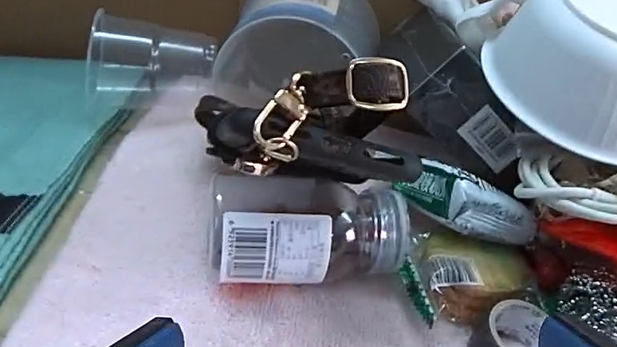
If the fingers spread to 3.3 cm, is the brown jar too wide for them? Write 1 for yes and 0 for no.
1

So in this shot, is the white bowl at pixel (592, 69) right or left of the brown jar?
Right.

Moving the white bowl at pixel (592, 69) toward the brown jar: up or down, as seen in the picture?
Down.

